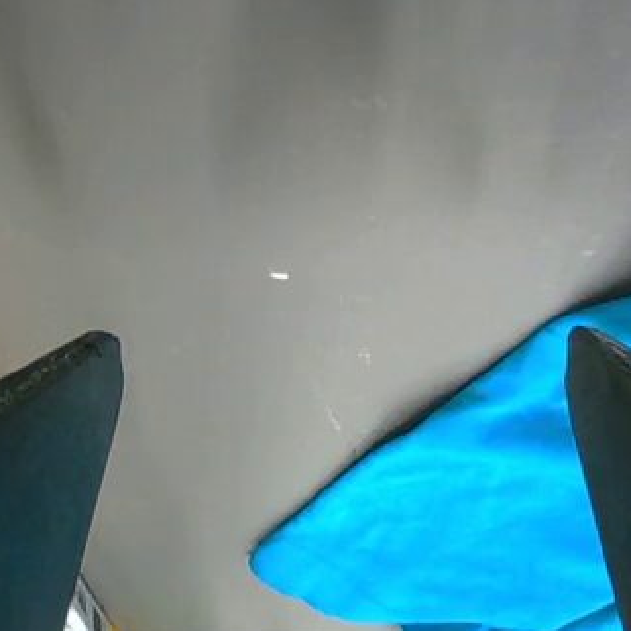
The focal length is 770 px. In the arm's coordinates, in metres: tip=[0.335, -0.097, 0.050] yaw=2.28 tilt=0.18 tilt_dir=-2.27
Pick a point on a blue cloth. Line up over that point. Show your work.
Blue cloth: at (453, 537)
Going straight down, the gripper lands at: (345, 223)
Offset right in the picture ≈ 0.036 m
Offset up in the picture ≈ -0.135 m
Picture right, in the arm's axes = (cos(yaw), sin(yaw)) = (cos(2.28), sin(2.28)) = (-0.651, 0.759)
Picture up, in the arm's axes = (-sin(yaw), cos(yaw)) = (-0.759, -0.651)
Move = offset right * picture right + offset up * picture up = 0.036 * (-0.651, 0.759) + (-0.135) * (-0.759, -0.651) = (0.079, 0.115) m
New position = tip + move = (0.335, -0.097) + (0.079, 0.115) = (0.414, 0.018) m
Length of the move = sqrt(0.079^2 + 0.115^2) = 0.140 m
Lined up before moving (within 0.02 m)? 0.140 >= 0.02, so no
